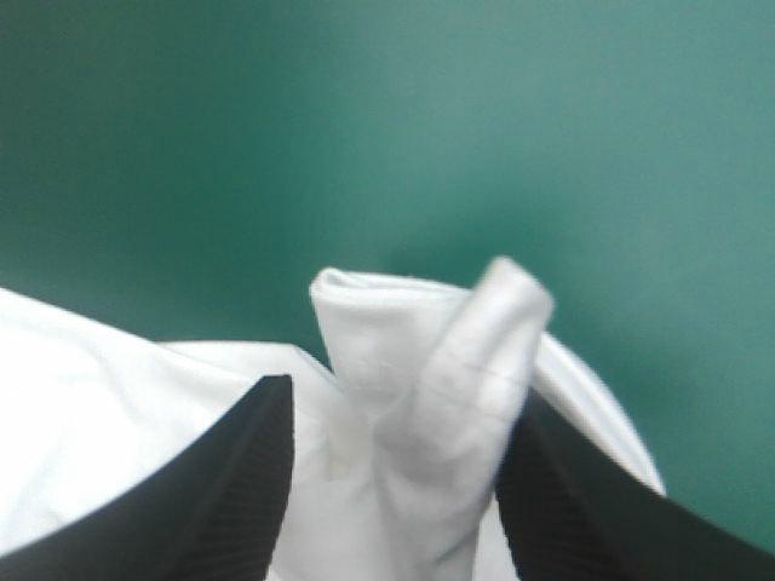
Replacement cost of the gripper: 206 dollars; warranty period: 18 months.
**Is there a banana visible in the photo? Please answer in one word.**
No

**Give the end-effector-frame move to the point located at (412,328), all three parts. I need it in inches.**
0.2 in right, 0.5 in up, 0.6 in forward

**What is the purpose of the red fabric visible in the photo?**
The fabric is white, not red.

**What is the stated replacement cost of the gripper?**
206 dollars

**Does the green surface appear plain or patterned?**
It appears plain.

